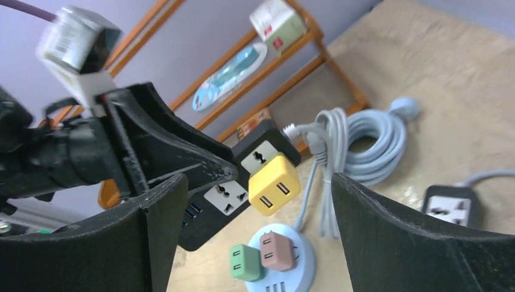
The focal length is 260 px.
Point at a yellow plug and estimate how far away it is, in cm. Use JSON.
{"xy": [274, 184], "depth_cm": 20.6}
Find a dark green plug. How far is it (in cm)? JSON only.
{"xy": [247, 270], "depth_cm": 34.5}
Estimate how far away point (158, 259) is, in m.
0.106
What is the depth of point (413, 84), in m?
0.399
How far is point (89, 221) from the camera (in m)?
0.082
